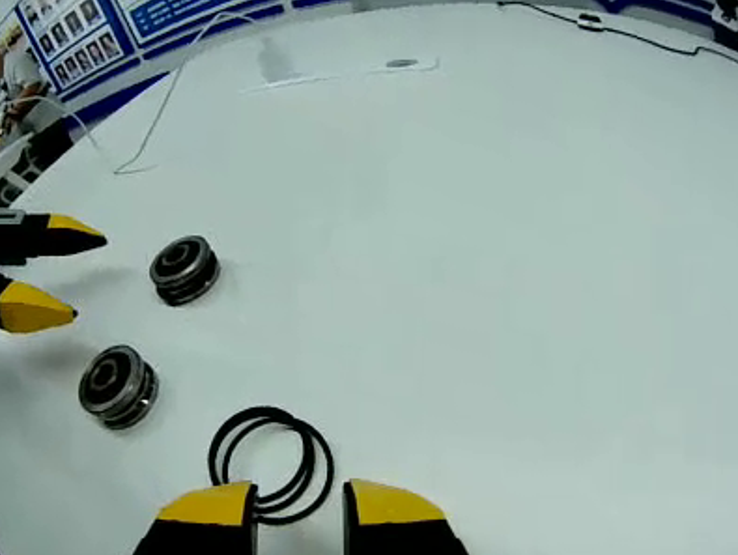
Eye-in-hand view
How far is the surface at x=262, y=548 from me, looking through this camera? -> 4.5 in.
Estimate depth: the surface at x=482, y=475. -> 4.9 in.
Camera distance of the surface at x=17, y=131? -> 57.8 in.
